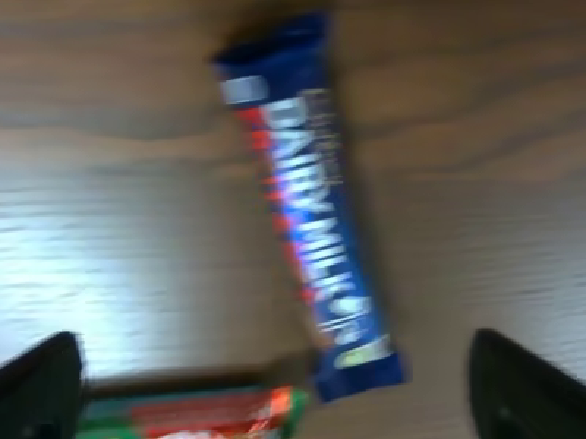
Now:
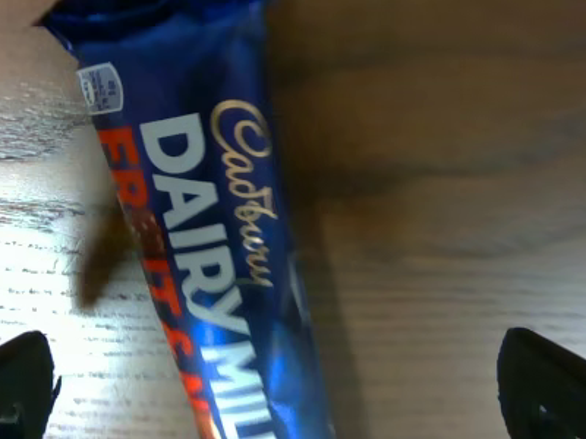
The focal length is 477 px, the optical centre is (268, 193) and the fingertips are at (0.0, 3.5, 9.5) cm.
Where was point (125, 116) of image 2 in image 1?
[256, 102]
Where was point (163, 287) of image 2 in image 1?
[273, 192]
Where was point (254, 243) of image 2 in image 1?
[329, 162]
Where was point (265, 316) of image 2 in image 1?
[341, 201]
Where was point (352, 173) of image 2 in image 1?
[372, 126]
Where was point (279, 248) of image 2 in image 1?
[342, 164]
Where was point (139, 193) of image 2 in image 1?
[261, 142]
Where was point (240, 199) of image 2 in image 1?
[320, 139]
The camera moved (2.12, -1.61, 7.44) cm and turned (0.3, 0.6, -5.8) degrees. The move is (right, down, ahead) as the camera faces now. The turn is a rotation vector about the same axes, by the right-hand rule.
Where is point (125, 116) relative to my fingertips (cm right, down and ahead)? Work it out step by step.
Match in image 1: (256, 102)
Lens distortion: small
Without the rotation = (256, 102) rotated by (-0.3, -0.6, 5.8) degrees = (260, 104)
Shift in x = 260 - 125 = 135 px
Pixels from centre = 260 - 268 = -8 px
Depth = (focal length * move right - pixels from centre * move ahead) / shift = (477 * 2.12 - (-8) * 7.44) / 135 = (1011.24 - (-59.52)) / 135 = 1070.76 / 135 = 7.9 cm
Right of the camera = (x - centre x) * depth / focal length = (125 - 268) * 7.9 / 477 = -2.4 cm
Down from the camera = (y - centre y) * depth / focal length = (116 - 193) * 7.9 / 477 = -1.3 cm
Offset = (right, down, depth) - fingertips = (-2.4, -1.3, 7.9) - (0.0, 3.5, 9.5) = (-2.4, -4.8, -1.6) cm
Would closing now pinch that exact spot? no
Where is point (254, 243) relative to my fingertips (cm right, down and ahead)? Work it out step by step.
Match in image 1: (329, 162)
Lens distortion: small
Without the rotation = (329, 162) rotated by (-0.3, -0.6, 5.8) degrees = (327, 171)
Shift in x = 327 - 254 = 73 px
Pixels from centre = 327 - 268 = 59 px
Depth = (focal length * move right - pixels from centre * move ahead) / shift = (477 * 2.12 - 59 * 7.44) / 73 = (1011.24 - 438.96) / 73 = 572.28 / 73 = 7.8 cm
Right of the camera = (x - centre x) * depth / focal length = (254 - 268) * 7.8 / 477 = -0.2 cm
Down from the camera = (y - centre y) * depth / focal length = (243 - 193) * 7.8 / 477 = 0.8 cm
Offset = (right, down, depth) - fingertips = (-0.2, 0.8, 7.8) - (0.0, 3.5, 9.5) = (-0.2, -2.7, -1.7) cm
Would closing now pinch that exact spot? no
